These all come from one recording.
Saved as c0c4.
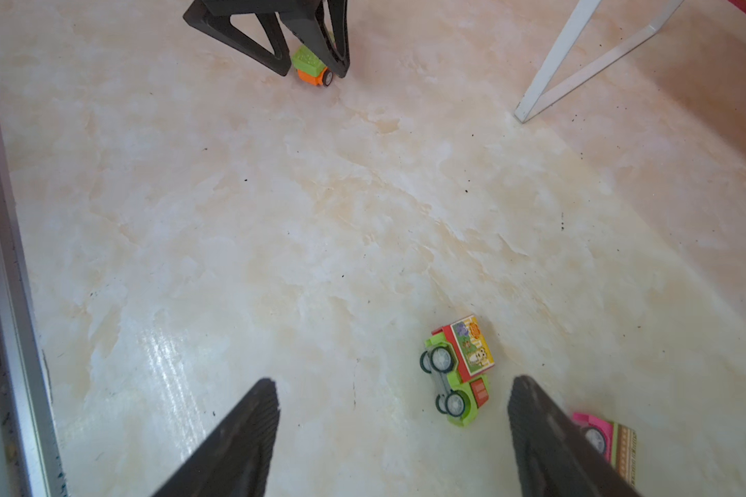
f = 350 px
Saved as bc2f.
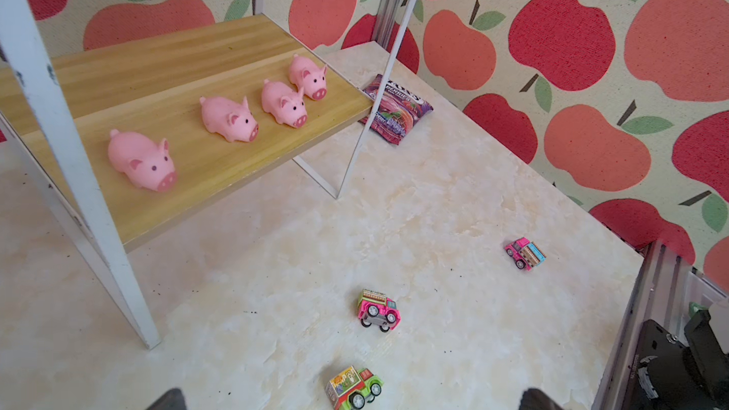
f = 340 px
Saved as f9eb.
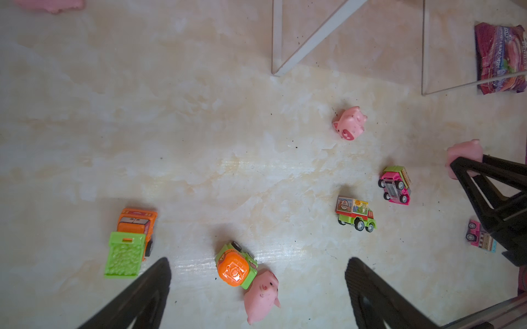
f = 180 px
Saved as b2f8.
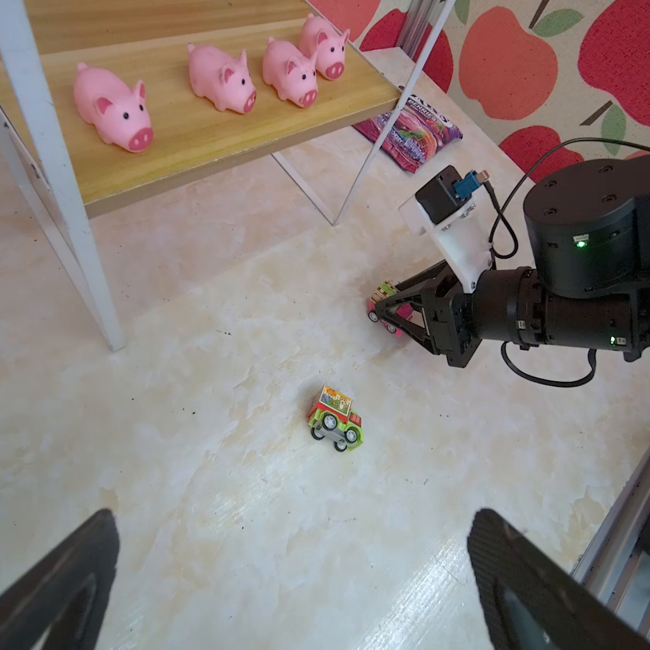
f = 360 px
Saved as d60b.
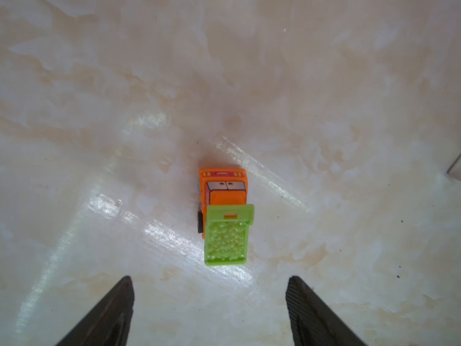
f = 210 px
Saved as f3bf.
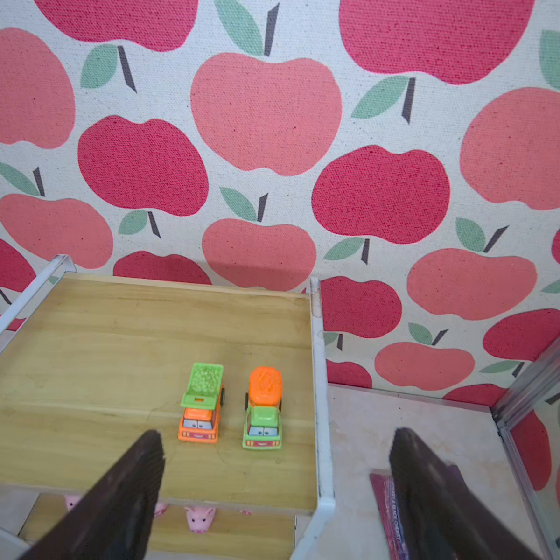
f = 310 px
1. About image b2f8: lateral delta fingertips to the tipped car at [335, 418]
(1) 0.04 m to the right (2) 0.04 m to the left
(1) 0.04 m to the right
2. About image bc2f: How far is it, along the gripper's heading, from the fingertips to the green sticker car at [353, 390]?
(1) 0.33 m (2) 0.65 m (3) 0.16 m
(3) 0.16 m
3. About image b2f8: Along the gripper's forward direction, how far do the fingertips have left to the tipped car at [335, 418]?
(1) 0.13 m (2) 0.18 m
(2) 0.18 m
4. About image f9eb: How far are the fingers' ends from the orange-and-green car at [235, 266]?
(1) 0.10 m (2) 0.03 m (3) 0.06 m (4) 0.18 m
(1) 0.10 m
